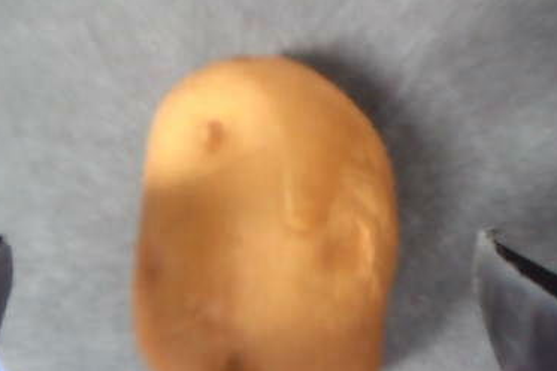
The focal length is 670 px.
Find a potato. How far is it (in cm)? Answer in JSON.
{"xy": [268, 244], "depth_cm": 14.1}
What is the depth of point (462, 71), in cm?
18.4
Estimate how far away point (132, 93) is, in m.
0.197
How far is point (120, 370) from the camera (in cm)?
20.4
